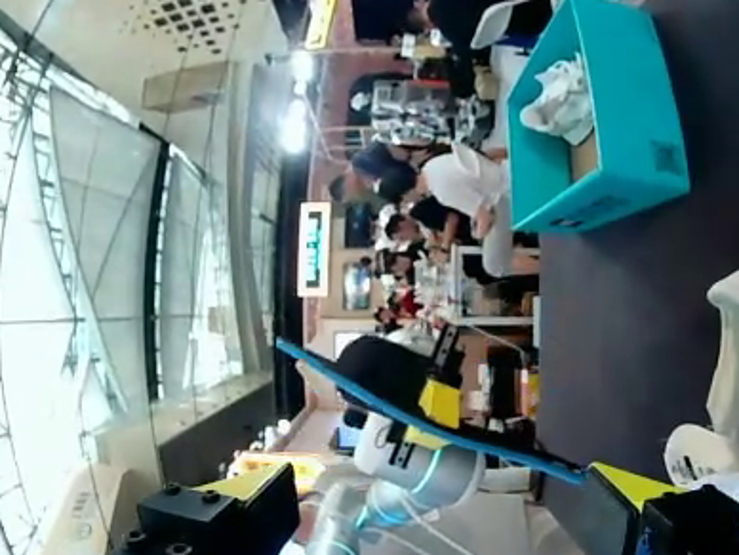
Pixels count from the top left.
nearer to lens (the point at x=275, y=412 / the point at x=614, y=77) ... The point at x=614, y=77
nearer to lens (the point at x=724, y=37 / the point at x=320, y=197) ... The point at x=724, y=37
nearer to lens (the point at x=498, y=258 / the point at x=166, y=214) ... The point at x=498, y=258
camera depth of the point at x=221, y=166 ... 633 cm
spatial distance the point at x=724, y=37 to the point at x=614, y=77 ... 16 cm
